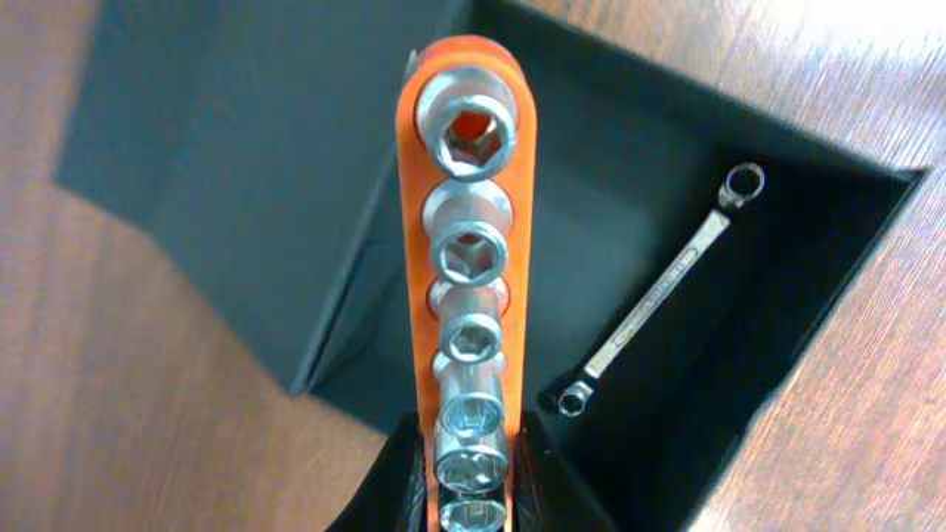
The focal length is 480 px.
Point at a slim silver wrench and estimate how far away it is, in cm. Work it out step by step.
Location: (744, 182)
Opposite edges: (560, 410), (757, 165)
Apparent size = √((757 - 560)² + (410 - 165)²) = 314 px
Actual size ≈ 16.9 cm
Depth = focal length · actual size / apparent size = 480 · 16.9 / 314 = 25.8 cm
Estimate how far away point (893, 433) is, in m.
0.259
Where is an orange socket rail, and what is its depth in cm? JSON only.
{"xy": [419, 182], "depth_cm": 6.6}
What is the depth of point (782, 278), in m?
0.222
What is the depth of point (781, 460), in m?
0.271
